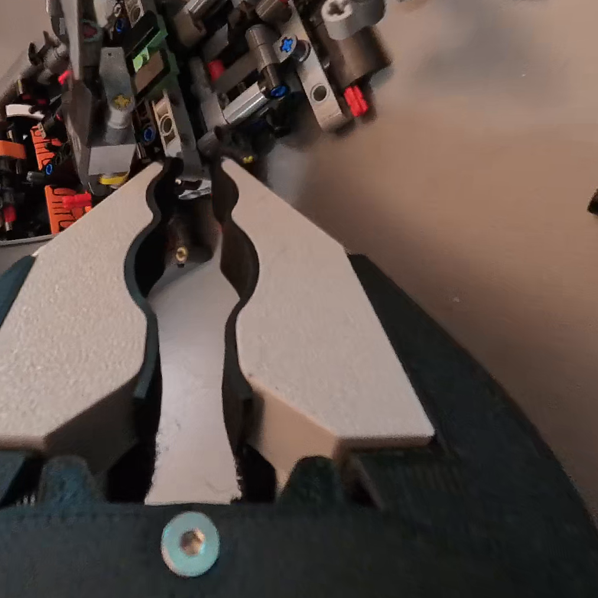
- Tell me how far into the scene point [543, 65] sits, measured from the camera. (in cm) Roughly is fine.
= 12
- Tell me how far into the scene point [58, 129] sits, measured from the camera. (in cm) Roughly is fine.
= 18
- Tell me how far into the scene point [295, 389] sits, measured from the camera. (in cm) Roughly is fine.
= 7
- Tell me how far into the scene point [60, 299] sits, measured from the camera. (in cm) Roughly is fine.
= 8
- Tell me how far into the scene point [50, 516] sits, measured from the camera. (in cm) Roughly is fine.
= 5
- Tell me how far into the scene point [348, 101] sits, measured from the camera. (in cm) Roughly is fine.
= 14
